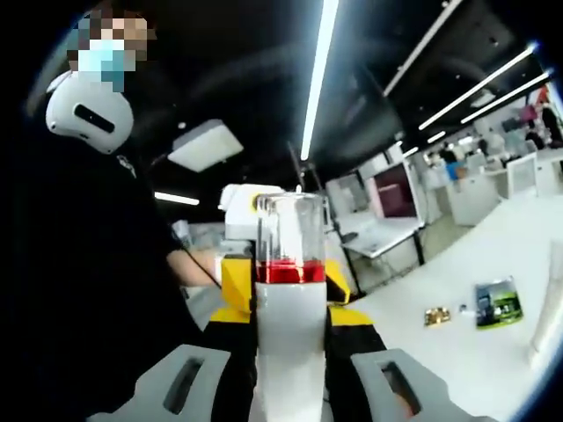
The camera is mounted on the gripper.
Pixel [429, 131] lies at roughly 350 centimeters from the camera.
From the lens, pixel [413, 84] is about 237 centimeters away.
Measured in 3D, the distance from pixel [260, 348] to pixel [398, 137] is 59 centimeters.
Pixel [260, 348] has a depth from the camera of 9 centimeters.
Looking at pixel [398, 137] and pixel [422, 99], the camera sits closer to pixel [398, 137].
